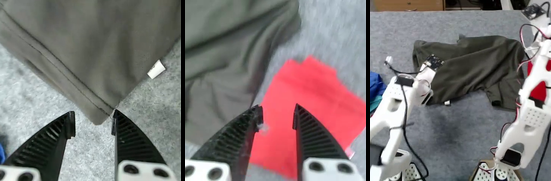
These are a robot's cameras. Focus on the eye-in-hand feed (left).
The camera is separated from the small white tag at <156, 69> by 0.150 m.
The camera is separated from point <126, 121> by 0.116 m.
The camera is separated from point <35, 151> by 0.088 m.
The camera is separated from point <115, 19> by 0.139 m.
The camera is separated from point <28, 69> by 0.162 m.
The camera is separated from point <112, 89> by 0.150 m.
